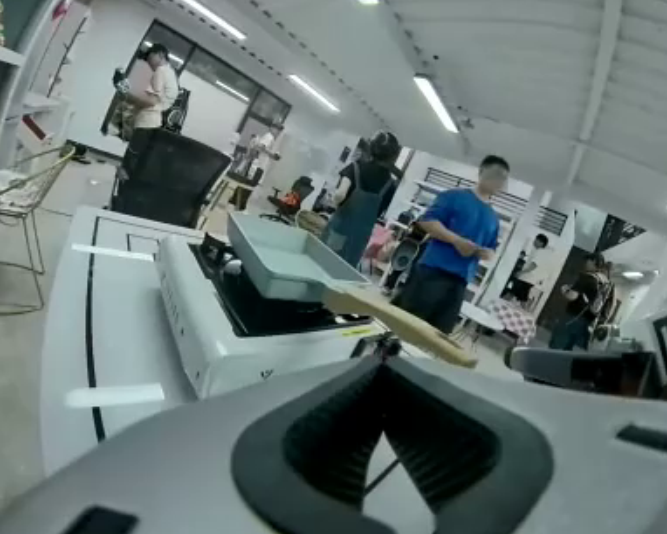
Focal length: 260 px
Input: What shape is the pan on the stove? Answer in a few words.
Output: Rectangular with raised sides
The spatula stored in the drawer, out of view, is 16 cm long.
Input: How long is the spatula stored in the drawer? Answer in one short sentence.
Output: The spatula in the drawer is 16 cm long.
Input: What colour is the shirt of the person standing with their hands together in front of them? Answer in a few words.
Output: Bright blue
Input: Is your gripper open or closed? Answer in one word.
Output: Closed
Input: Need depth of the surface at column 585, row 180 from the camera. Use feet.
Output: 8.6
